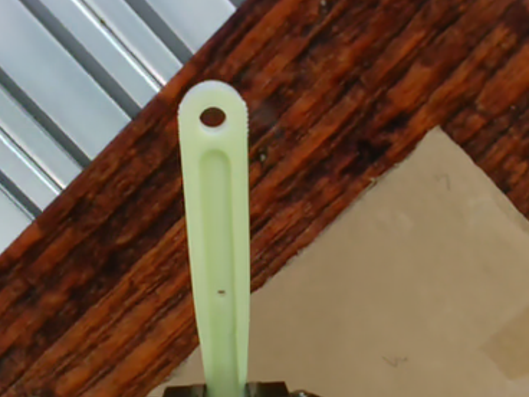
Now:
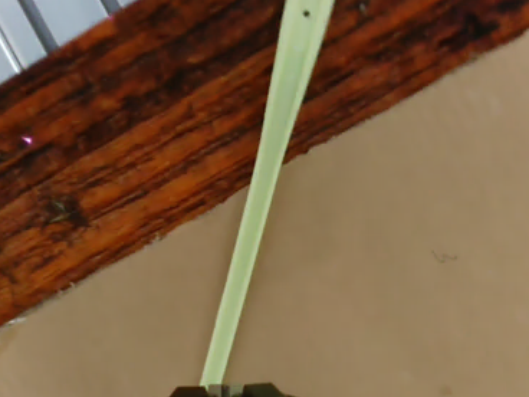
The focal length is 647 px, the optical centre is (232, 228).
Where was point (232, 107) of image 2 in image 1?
[169, 272]
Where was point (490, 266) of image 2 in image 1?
[439, 356]
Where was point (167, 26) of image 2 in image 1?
[89, 218]
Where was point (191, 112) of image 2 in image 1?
[134, 287]
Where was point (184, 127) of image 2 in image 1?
[131, 301]
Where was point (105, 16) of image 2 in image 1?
[30, 222]
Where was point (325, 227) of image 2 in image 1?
[283, 358]
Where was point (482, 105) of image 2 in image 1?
[394, 219]
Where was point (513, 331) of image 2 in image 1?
out of view
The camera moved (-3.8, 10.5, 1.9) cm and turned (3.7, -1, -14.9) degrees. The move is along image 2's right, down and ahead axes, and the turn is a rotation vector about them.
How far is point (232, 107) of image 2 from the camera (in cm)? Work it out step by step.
Match in image 1: (169, 272)
Lens distortion: small
Without the rotation = (169, 272) rotated by (-3.7, 1, 14.9) degrees = (165, 297)
Disparity in y = 297 - 107 = 190 px
Pixels from centre = 297 - 228 = 69 px
Depth = (focal length · move down - pixels from centre · move ahead) / disparity = (647 · 10.5 - 69 · 1.9) / 190 = (6793.5 - 131.1) / 190 = 6662.4 / 190 = 35.1 cm
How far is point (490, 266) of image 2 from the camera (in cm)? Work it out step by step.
Match in image 1: (439, 356)
Lens distortion: small
Without the rotation = (439, 356) rotated by (-3.7, 1, 14.9) degrees = (409, 452)
Disparity in y = 452 - 266 = 186 px
Pixels from centre = 452 - 228 = 224 px
Depth = (focal length · move down - pixels from centre · move ahead) / disparity = (647 · 10.5 - 224 · 1.9) / 186 = (6793.5 - 425.6) / 186 = 6367.9 / 186 = 34.2 cm
